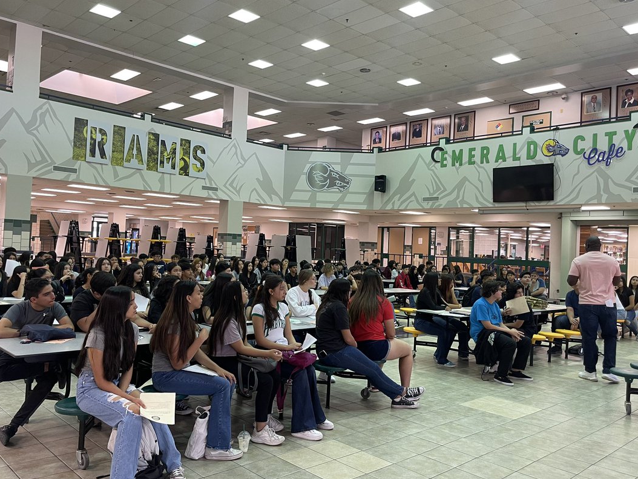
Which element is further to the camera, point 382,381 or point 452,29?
point 452,29

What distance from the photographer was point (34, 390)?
13.1 ft

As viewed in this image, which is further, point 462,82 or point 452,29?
point 462,82

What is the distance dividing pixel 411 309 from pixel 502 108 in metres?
12.0

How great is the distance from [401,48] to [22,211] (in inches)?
416

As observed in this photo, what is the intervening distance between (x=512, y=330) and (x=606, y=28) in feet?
30.7

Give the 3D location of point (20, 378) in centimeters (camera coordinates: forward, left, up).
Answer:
(391, 221, -103)

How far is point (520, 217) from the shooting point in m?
18.4

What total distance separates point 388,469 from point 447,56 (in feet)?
42.4

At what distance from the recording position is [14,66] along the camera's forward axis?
12761 millimetres

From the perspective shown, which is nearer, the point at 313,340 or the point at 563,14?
the point at 313,340

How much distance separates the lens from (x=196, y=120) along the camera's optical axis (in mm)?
22652

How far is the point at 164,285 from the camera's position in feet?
16.7

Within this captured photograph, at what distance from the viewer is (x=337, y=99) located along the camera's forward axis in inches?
747

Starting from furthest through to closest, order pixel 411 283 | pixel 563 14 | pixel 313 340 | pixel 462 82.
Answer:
pixel 462 82, pixel 411 283, pixel 563 14, pixel 313 340

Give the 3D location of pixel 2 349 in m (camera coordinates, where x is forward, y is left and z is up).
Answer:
(3.86, 2.33, -0.81)

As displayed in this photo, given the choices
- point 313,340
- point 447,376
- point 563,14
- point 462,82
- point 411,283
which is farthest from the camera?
point 462,82

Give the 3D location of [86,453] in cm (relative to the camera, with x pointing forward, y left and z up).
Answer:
(358, 157, -145)

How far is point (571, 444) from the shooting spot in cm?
460

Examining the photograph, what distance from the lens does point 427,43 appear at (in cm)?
1367

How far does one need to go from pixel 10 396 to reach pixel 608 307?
681 centimetres

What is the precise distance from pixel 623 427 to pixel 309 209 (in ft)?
55.4

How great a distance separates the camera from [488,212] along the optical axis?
61.9ft
